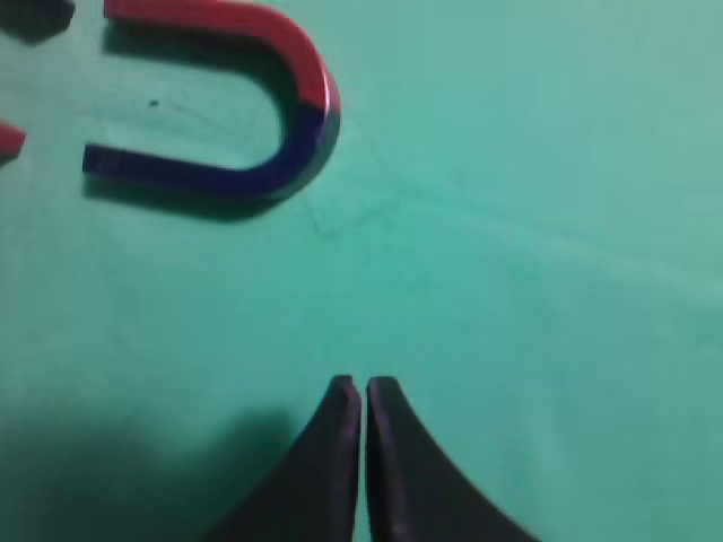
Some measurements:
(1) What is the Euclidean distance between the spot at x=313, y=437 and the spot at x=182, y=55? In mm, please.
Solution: 159 mm
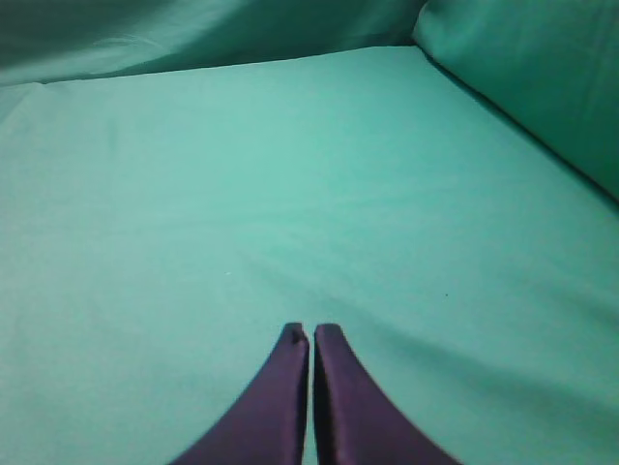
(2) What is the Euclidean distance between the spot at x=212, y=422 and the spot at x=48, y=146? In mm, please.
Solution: 355 mm
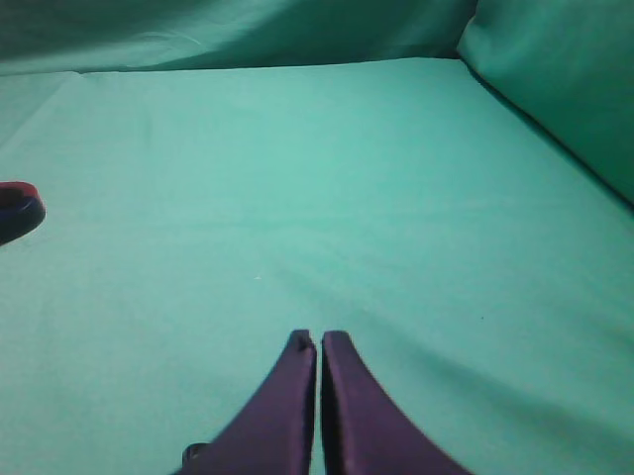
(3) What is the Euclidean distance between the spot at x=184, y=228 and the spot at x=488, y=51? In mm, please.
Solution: 416 mm
